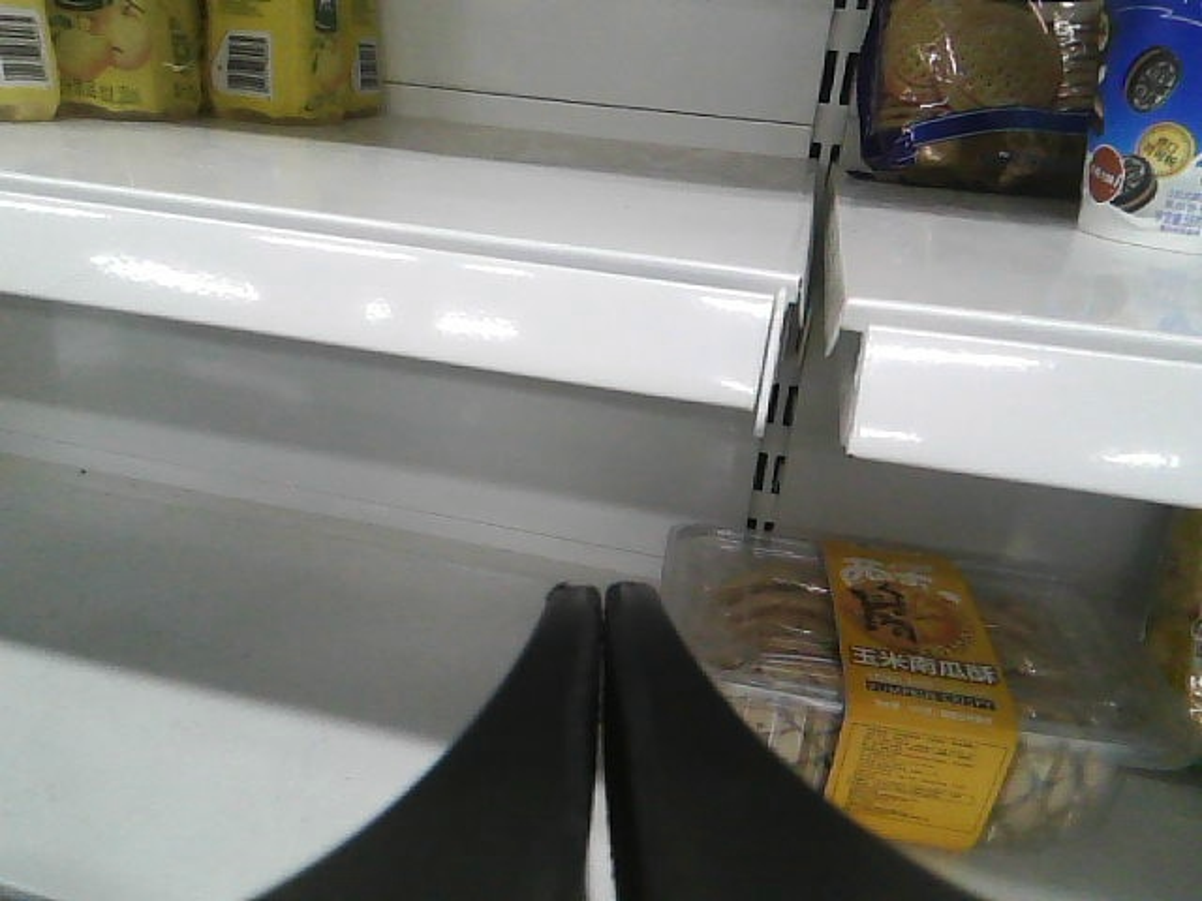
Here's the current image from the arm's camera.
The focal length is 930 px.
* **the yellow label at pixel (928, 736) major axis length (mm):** 152
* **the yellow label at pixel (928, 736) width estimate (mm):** 73
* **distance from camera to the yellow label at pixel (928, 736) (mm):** 405
